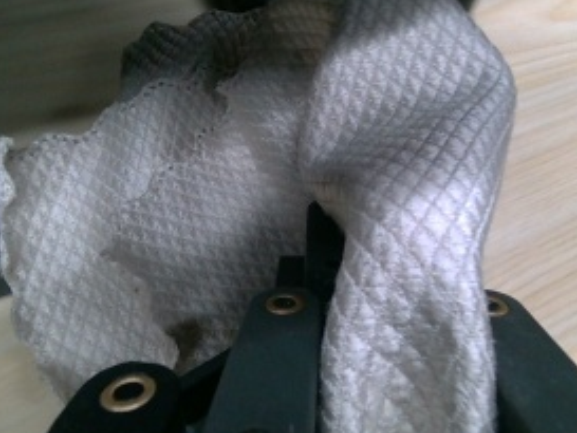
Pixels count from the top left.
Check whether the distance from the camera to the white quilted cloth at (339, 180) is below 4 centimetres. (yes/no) No.
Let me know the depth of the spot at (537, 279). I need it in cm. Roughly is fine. 12 centimetres.
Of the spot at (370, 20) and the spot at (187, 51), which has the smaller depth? The spot at (370, 20).
